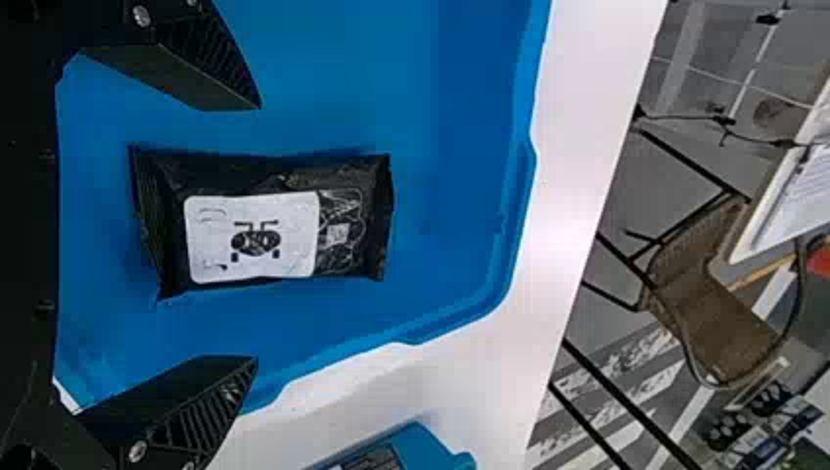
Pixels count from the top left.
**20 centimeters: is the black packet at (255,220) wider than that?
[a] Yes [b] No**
b

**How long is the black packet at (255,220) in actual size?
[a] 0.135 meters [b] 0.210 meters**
a

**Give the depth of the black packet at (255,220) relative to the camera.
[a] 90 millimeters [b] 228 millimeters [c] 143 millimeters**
b

